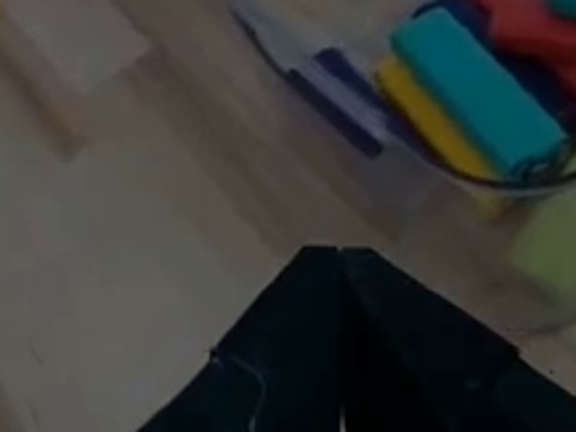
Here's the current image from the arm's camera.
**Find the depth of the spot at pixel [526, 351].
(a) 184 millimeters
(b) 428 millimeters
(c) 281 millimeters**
(c)

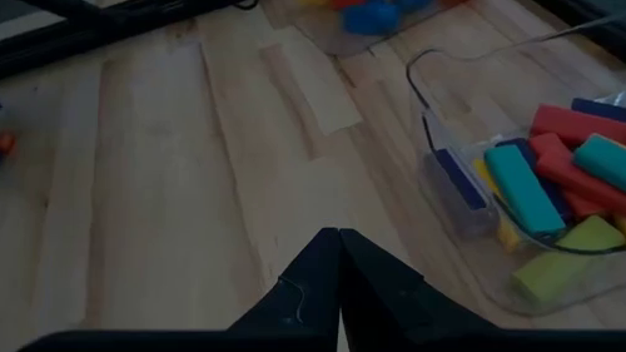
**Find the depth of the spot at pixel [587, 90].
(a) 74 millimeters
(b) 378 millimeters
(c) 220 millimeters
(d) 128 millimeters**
(b)

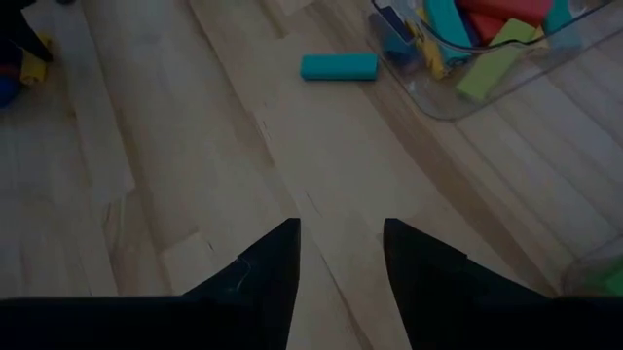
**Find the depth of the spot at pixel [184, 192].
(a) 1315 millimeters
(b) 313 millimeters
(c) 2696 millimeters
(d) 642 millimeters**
(b)

